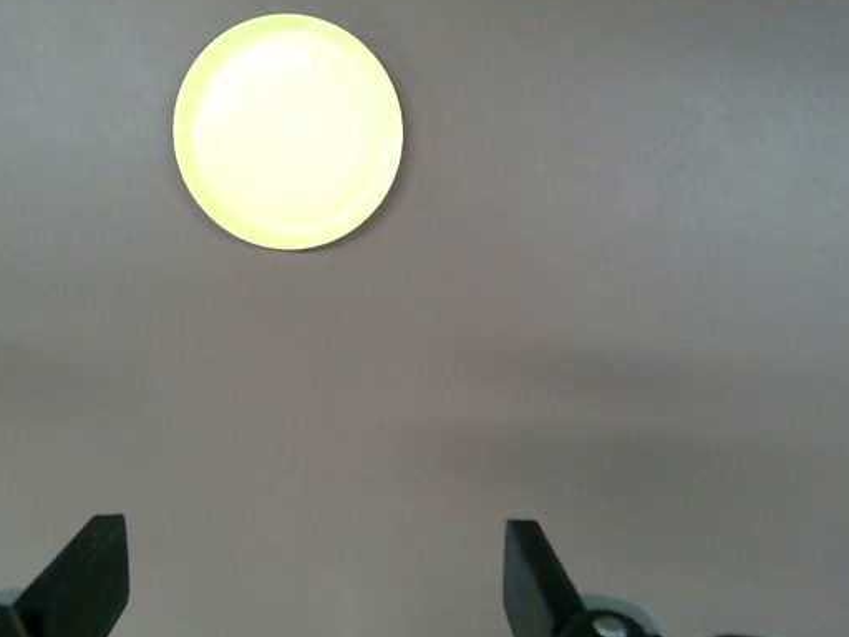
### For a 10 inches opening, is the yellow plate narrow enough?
yes

